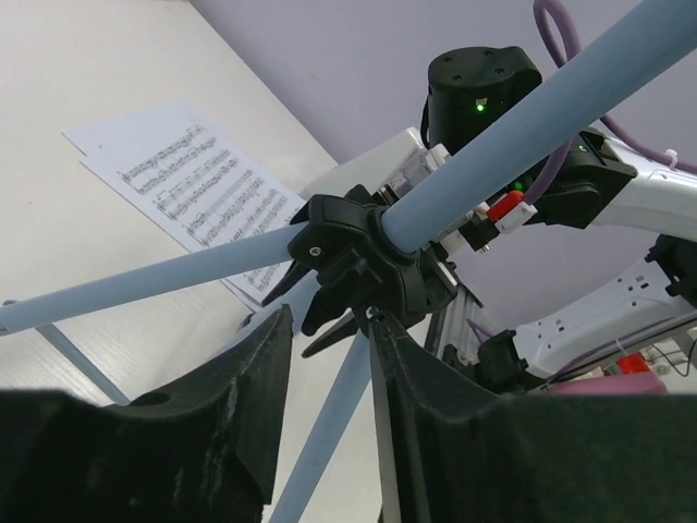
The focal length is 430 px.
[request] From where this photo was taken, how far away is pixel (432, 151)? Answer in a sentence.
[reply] It's roughly 8.4 inches from the lens.
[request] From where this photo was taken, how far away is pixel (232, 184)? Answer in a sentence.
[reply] It's roughly 22.7 inches from the lens.
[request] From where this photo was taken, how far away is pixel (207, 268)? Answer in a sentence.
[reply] It's roughly 7.7 inches from the lens.
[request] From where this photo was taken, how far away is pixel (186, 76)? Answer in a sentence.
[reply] It's roughly 25.1 inches from the lens.
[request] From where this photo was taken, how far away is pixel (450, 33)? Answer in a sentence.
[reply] It's roughly 27.3 inches from the lens.
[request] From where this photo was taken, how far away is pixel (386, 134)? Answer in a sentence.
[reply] It's roughly 31.6 inches from the lens.
